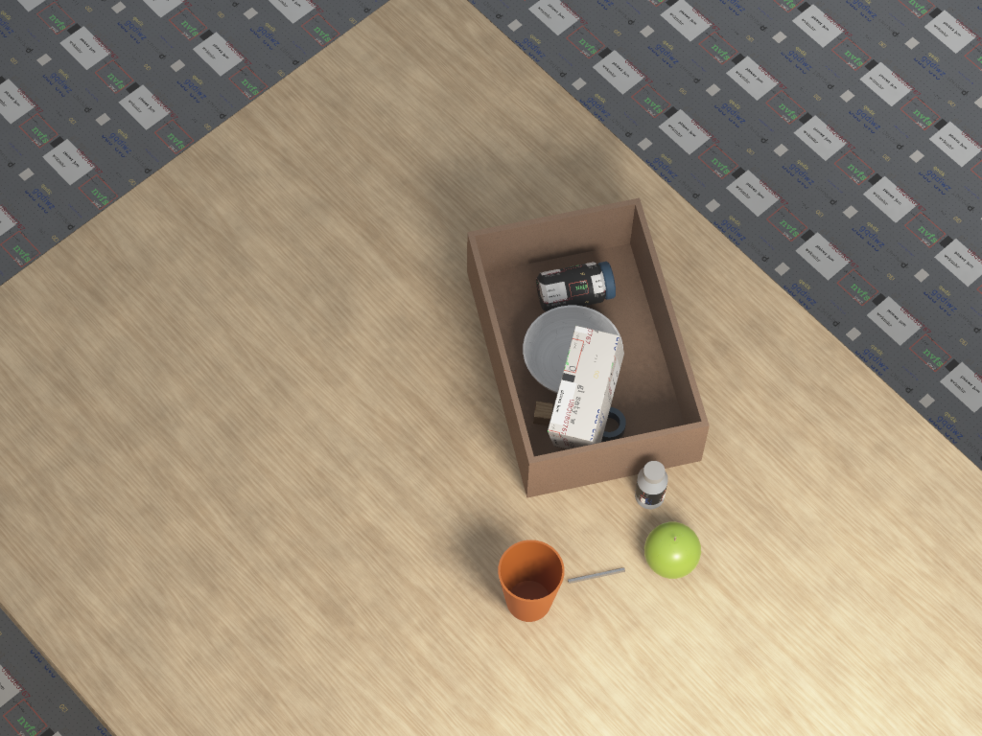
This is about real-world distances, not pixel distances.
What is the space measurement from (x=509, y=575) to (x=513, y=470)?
18.8 centimetres

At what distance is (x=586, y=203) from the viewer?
11.879 feet

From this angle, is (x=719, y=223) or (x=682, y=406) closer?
(x=682, y=406)

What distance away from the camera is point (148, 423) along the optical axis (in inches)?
135.66

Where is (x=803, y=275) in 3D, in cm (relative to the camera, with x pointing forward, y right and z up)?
(440.8, 58.0, 17.2)

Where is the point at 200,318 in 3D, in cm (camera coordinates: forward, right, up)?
(352.3, -43.1, 7.3)

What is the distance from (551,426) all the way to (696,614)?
33.3cm

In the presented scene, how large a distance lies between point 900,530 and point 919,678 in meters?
0.223

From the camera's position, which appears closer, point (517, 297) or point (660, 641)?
point (660, 641)

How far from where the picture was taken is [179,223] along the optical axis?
3595mm

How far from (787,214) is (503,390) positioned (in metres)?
1.229

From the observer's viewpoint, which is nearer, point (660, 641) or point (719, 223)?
point (660, 641)

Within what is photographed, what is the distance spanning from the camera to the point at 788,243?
174.71 inches

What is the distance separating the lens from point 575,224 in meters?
3.496

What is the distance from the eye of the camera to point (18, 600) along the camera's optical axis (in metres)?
3.321

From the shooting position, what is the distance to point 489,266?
3549 millimetres

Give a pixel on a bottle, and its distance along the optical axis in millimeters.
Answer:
(651,485), 3334 millimeters

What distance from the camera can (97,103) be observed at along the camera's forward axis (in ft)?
14.947
